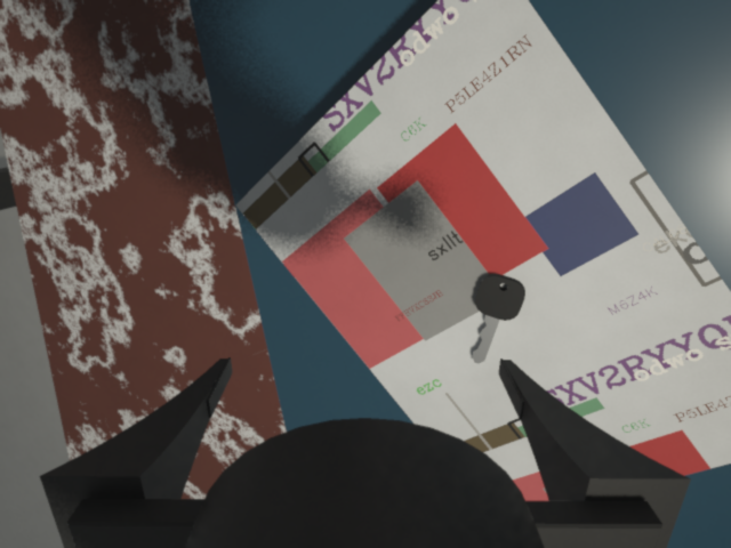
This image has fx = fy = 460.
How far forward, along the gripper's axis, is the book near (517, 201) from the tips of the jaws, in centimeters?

8.0 centimeters

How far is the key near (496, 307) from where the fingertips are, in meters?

0.104 meters

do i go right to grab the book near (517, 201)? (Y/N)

Y

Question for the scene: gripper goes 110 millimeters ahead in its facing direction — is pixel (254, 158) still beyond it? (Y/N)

Y

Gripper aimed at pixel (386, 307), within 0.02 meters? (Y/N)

N

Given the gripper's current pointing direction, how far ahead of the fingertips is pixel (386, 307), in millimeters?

103 millimeters

